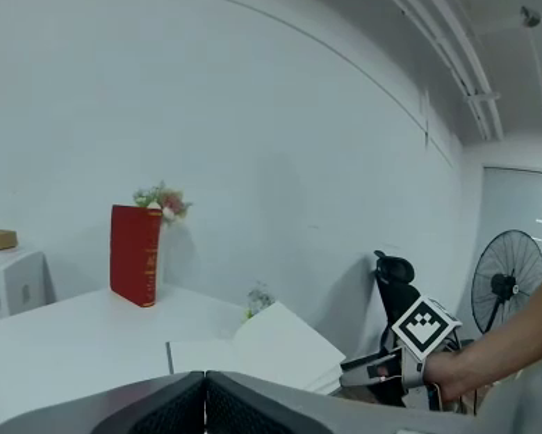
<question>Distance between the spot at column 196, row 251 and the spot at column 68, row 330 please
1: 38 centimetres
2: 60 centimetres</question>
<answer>2</answer>
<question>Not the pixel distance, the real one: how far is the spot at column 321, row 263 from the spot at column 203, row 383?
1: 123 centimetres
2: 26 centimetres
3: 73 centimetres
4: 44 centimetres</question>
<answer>1</answer>
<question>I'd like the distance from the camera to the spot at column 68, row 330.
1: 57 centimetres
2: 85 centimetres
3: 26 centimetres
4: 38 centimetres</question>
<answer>3</answer>
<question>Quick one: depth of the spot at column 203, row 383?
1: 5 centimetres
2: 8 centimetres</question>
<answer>2</answer>
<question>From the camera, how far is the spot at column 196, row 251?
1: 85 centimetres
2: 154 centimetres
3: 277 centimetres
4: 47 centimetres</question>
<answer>1</answer>
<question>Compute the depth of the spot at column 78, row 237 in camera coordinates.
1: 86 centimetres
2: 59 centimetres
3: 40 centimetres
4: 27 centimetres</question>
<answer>2</answer>
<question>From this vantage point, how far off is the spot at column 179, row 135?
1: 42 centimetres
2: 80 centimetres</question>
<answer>2</answer>
